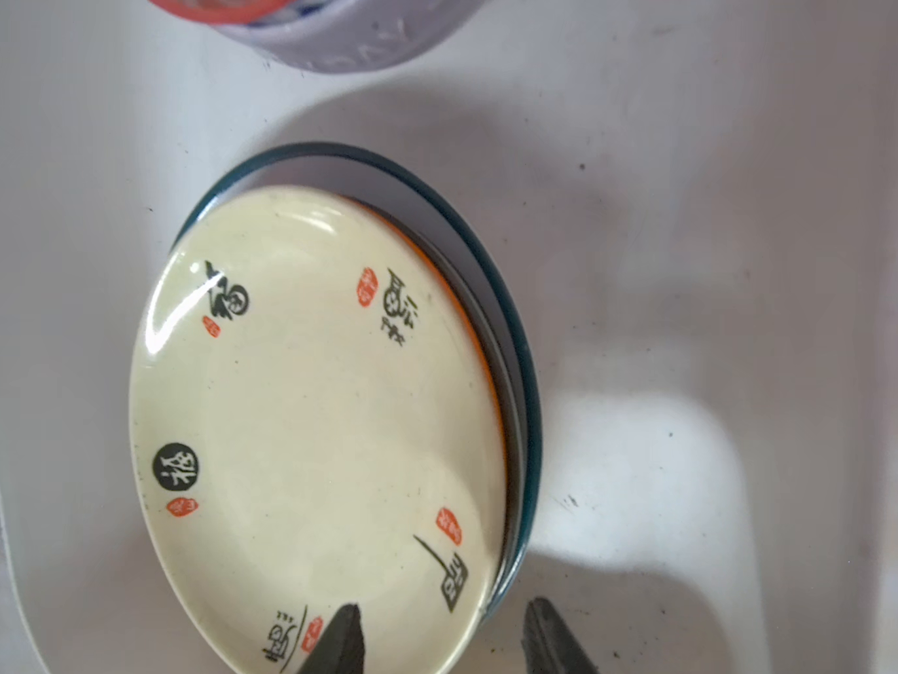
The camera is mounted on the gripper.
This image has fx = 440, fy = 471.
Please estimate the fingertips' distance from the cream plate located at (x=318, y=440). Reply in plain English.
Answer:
The cream plate located at (x=318, y=440) lies roughly 7.6 cm from the fingertips.
